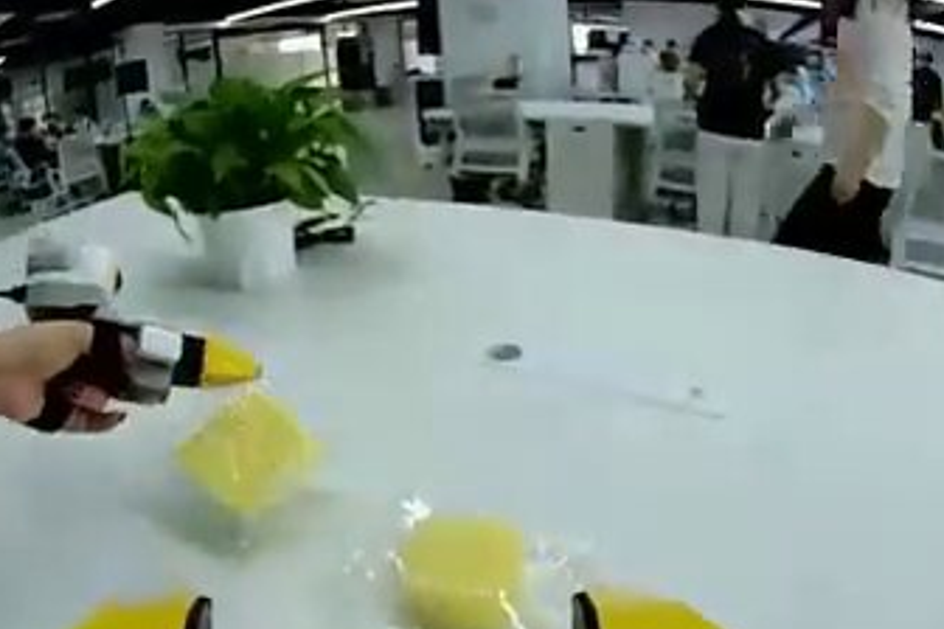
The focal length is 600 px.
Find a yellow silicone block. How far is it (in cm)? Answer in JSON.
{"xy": [254, 456], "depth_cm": 40.3}
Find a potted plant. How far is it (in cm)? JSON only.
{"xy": [240, 155], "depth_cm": 76.7}
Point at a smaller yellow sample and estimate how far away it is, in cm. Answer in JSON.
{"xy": [459, 560], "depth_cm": 33.9}
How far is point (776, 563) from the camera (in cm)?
33.1
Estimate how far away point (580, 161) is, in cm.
306.4
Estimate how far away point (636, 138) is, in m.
3.042
